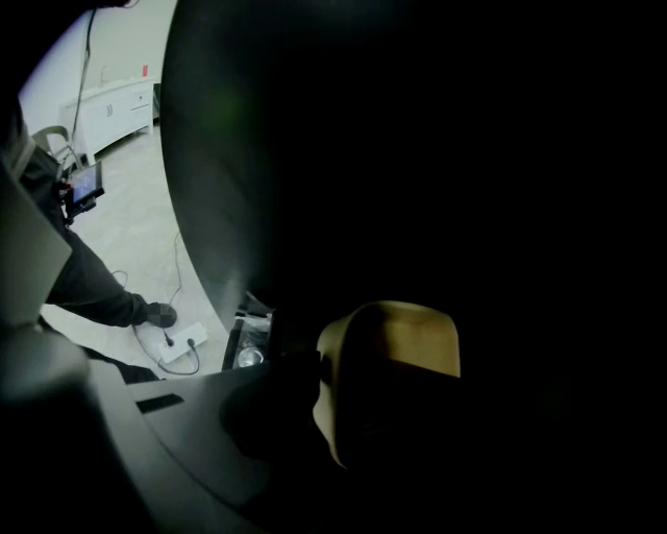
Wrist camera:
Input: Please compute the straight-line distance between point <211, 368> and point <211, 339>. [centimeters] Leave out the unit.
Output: 13.9
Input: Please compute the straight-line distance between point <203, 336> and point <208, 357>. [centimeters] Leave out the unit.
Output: 10.2
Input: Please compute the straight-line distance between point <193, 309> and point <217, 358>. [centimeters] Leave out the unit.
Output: 26.6
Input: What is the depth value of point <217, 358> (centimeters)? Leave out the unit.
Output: 59.0
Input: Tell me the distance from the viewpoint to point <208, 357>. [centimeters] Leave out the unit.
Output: 57.2
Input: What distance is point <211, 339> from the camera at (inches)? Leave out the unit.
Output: 24.0
